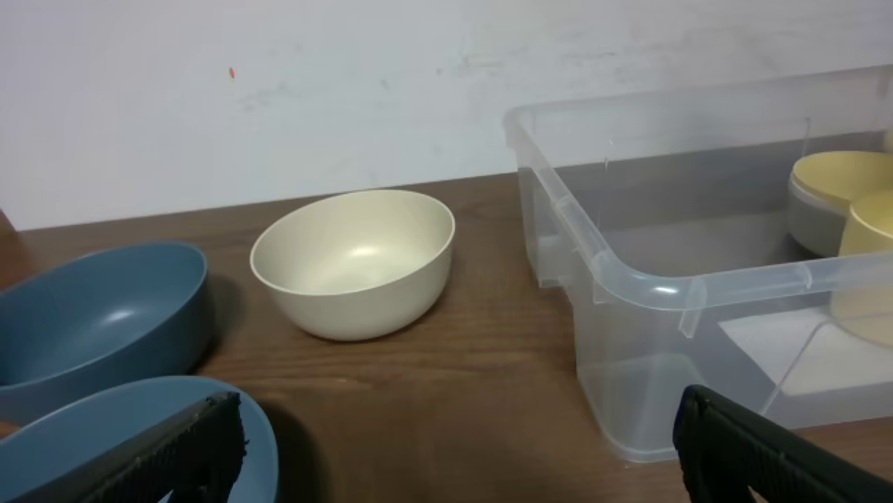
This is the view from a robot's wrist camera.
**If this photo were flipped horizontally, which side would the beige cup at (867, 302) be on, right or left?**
left

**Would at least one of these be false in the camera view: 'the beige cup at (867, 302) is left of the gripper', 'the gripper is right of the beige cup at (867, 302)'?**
yes

